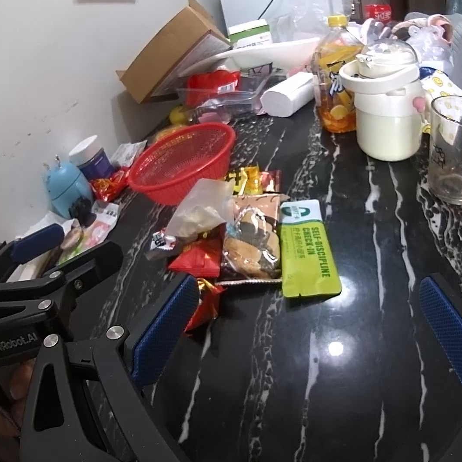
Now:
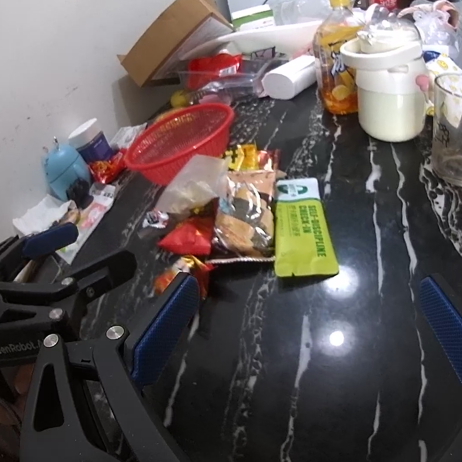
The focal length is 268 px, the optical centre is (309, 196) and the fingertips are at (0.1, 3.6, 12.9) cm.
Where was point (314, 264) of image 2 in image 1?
[318, 285]
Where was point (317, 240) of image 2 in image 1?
[321, 261]
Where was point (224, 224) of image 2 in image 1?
[232, 247]
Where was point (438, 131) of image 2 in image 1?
[434, 153]
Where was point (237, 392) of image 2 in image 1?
[251, 406]
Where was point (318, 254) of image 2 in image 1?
[323, 275]
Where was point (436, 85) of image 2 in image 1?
[432, 108]
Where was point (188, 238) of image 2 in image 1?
[197, 262]
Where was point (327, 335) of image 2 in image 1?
[333, 350]
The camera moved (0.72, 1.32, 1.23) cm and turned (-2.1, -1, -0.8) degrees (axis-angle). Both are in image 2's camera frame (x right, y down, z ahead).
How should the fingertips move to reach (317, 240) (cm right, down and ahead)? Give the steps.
Same point in image 1: (321, 261)
Lens distortion: too large to triangulate
Estimated depth ≈ 23.3 cm
Right of the camera = (x − centre x) × depth / focal length = (317 − 309) × 23.3 / 268 = 0.7 cm
Down from the camera = (y − centre y) × depth / focal length = (240 − 196) × 23.3 / 268 = 3.8 cm
Offset = (right, down, depth) − fingertips = (0.7, 3.8, 23.3) − (0.1, 3.6, 12.9) = (0.6, 0.2, 10.4) cm
If I closed now, would that point be between the fingertips? no
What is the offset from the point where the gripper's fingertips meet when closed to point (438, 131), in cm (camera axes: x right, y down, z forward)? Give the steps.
Same point in image 1: (434, 153)
Lens distortion: too large to triangulate
Estimated depth ≈ 25.3 cm
Right of the camera ≈ 13.5 cm
Down from the camera ≈ -6.8 cm
Offset = (right, down, depth) − fingertips = (13.5, -6.8, 25.3) − (0.1, 3.6, 12.9) = (13.4, -10.4, 12.4) cm
If I closed now, would that point be between the fingertips? no
